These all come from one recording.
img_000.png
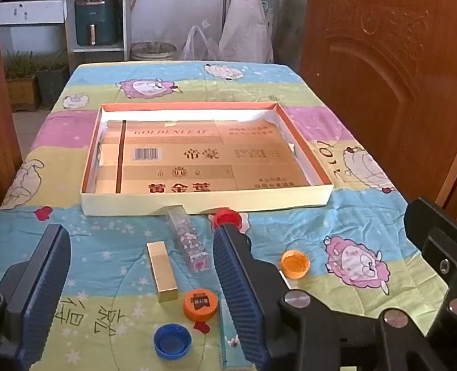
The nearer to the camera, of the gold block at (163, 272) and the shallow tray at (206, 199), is the gold block.
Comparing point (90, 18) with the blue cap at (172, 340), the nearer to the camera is the blue cap at (172, 340).
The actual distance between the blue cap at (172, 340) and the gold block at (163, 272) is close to 66 millimeters.
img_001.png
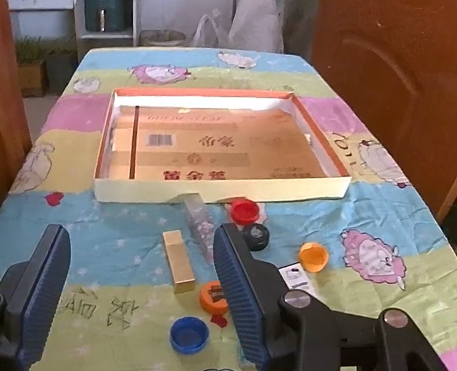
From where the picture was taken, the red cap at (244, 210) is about 383 millimeters away.
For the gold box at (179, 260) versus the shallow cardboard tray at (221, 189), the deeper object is the shallow cardboard tray.
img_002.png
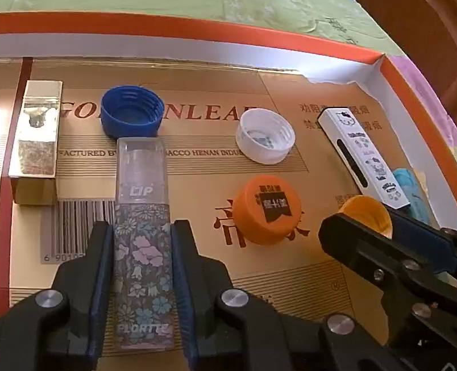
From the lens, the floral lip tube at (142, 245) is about 114 millimeters away.
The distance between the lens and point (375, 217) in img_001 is 407 millimeters.
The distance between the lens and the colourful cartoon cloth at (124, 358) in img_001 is 240 millimeters.
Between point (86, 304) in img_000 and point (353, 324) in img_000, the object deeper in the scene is point (86, 304) in img_000.
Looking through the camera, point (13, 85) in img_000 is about 1711 millimeters away.
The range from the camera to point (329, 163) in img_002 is 198 millimeters.
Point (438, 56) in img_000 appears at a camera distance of 631 millimeters.
